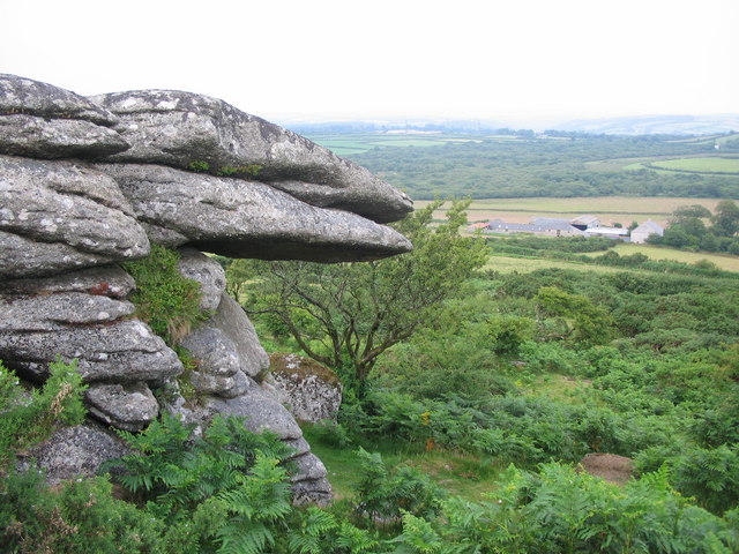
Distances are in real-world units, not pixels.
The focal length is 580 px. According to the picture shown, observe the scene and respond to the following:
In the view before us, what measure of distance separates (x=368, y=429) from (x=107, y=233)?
11.0m

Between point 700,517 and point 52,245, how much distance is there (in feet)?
37.8

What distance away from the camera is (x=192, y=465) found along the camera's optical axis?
33.2ft

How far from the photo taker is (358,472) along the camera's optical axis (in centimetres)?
1402

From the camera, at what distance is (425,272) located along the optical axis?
832 inches

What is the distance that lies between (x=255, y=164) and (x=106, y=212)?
389 cm

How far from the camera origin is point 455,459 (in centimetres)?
1712

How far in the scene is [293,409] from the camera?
739 inches

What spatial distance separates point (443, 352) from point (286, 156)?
1237 centimetres

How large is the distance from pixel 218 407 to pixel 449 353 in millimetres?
12729

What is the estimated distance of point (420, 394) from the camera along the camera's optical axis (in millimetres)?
23641

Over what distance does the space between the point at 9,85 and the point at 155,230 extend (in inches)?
149

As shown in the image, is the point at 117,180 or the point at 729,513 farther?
the point at 117,180

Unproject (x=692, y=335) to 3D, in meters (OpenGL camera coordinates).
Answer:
(24.68, -4.46, -44.44)

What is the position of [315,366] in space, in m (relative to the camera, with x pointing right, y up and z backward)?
(-1.83, -3.05, -19.78)

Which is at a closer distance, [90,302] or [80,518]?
[80,518]

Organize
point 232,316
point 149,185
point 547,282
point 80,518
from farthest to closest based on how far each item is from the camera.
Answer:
point 547,282 → point 232,316 → point 149,185 → point 80,518

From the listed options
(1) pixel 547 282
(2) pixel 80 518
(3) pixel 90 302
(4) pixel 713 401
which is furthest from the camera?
(1) pixel 547 282

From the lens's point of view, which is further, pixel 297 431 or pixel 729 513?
pixel 297 431

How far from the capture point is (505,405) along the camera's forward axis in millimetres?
21828

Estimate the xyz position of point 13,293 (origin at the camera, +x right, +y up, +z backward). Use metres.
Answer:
(-6.32, -0.30, -10.31)

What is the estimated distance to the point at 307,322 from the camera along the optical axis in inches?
1001

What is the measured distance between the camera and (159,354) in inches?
444
